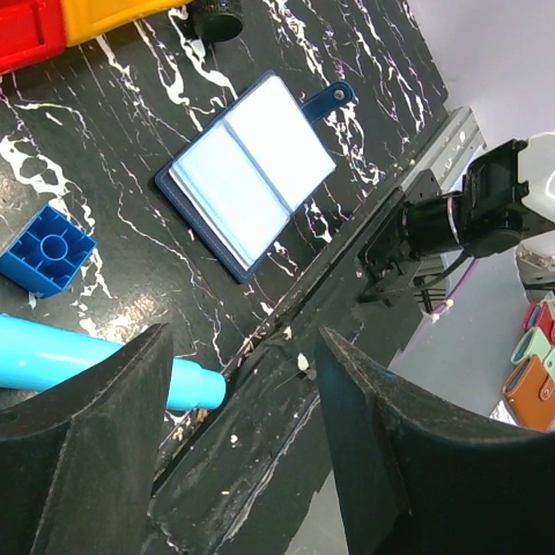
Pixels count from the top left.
hmm, the blue brick... left of my hand or right? Answer: left
Say the depth of the blue brick. I need it in inches. Answer: 9.1
